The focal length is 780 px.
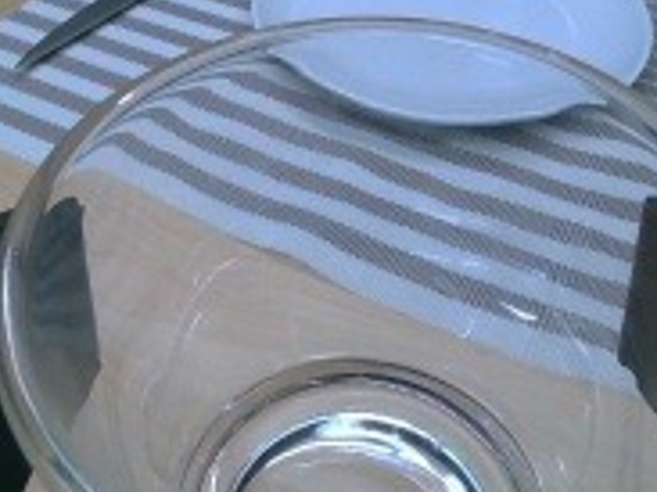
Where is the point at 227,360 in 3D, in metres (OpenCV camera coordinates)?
(-0.018, 0.020, 0.137)

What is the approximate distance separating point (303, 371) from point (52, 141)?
0.822ft

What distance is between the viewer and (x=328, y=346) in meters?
0.14

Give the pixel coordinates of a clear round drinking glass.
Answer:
(393, 310)

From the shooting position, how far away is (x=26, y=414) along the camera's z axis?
6.6 cm

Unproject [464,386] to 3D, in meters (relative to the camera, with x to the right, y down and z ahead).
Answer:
(0.023, 0.024, 0.139)

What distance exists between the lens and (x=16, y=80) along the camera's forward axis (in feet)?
1.25

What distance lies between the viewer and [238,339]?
0.14 meters

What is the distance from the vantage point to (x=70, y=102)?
37.0 centimetres

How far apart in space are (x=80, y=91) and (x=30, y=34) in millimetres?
63

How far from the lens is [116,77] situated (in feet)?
1.25

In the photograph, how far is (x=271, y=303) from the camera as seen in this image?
0.14 m

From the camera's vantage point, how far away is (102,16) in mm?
412
